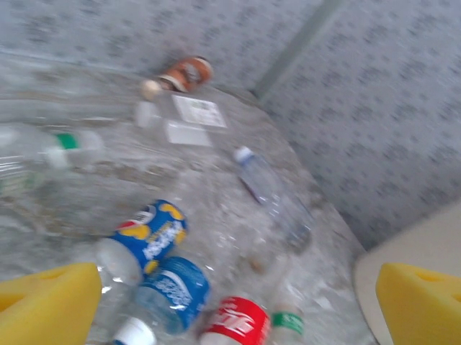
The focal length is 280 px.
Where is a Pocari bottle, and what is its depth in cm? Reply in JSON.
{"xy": [170, 300], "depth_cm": 25.1}
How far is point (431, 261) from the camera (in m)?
0.42
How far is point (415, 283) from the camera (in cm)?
7.4
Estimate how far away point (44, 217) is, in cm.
29.0
